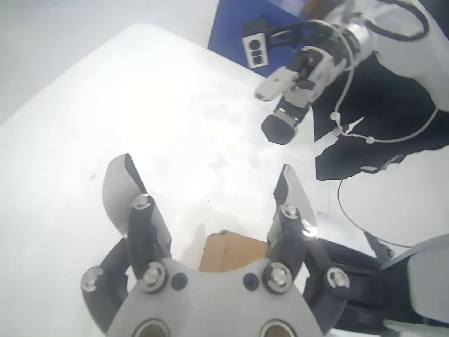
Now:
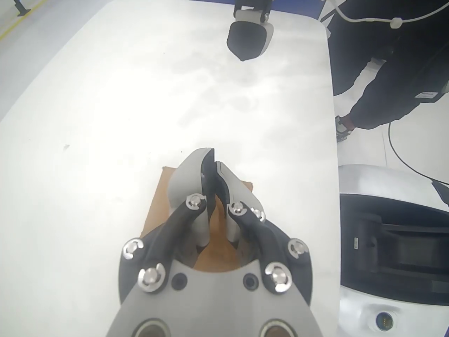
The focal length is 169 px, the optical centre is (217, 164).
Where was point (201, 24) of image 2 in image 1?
[222, 80]
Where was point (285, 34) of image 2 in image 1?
hidden
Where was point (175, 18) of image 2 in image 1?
[200, 67]
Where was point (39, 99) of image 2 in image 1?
[54, 111]
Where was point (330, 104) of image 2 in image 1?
[314, 174]
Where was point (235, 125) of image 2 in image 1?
[250, 182]
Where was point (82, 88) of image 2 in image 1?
[109, 114]
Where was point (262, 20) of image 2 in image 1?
[294, 125]
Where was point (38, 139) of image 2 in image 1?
[53, 161]
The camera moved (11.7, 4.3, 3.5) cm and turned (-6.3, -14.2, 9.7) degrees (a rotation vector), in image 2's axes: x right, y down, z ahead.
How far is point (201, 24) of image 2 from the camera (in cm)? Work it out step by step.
Match in image 1: (222, 80)
Lens distortion: too large to triangulate
Estimated depth ≈ 38.1 cm
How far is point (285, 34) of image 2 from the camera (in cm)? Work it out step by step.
Match in image 1: hidden, so can't triangulate
Estimated depth ≈ 36.4 cm
